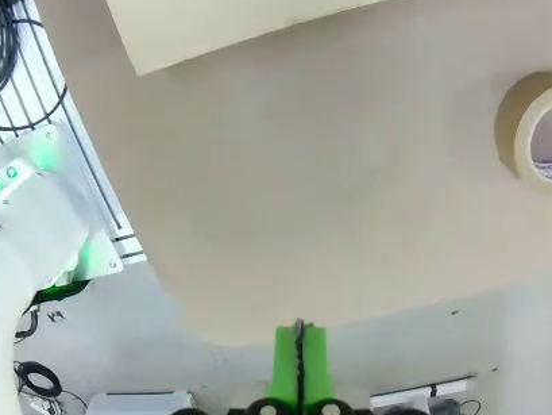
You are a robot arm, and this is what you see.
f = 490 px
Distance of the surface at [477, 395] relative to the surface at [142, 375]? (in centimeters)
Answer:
149.1cm.
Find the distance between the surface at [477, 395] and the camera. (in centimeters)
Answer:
194.1cm.
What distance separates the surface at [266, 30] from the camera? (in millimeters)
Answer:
302mm.
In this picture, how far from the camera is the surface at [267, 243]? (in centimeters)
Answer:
49.8cm.
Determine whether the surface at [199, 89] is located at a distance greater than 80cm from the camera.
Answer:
Nope.
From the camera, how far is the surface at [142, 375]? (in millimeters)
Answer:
1912mm.
